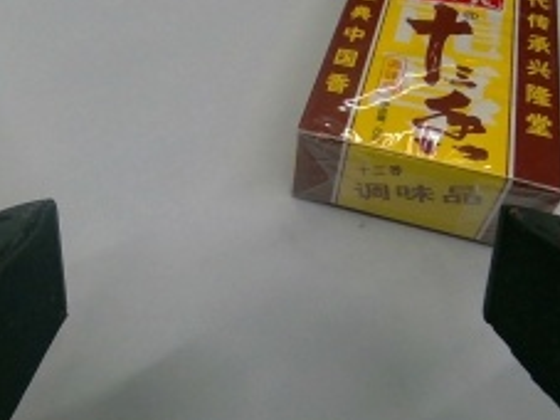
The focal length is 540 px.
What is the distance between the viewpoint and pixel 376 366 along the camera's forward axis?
11.8 centimetres

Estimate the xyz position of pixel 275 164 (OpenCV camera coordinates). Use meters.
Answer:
(-0.002, -0.013, 0.152)

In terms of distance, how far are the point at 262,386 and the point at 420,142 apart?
0.065 m

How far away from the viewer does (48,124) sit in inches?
6.17

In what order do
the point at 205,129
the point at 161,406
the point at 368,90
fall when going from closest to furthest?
the point at 161,406, the point at 368,90, the point at 205,129

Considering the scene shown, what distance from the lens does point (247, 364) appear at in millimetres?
116

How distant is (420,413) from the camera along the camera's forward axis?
0.370ft

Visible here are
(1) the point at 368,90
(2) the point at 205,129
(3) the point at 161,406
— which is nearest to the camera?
(3) the point at 161,406

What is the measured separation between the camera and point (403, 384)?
0.381 ft

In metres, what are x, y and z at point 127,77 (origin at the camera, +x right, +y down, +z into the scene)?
(-0.051, -0.044, 0.171)

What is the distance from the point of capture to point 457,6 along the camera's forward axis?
160mm

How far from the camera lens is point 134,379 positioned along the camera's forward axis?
11.2cm

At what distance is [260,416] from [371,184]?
5.9 cm

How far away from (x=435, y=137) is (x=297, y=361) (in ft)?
0.196

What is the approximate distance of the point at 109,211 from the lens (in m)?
0.139

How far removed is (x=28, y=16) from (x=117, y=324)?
0.134 metres

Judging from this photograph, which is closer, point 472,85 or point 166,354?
point 166,354

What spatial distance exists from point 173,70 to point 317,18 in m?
0.058

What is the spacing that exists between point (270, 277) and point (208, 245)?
18mm

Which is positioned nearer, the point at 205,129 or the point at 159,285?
the point at 159,285

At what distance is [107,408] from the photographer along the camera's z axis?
10.8 cm

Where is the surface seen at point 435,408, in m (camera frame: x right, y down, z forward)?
(0.031, 0.040, 0.113)

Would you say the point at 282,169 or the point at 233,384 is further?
the point at 282,169
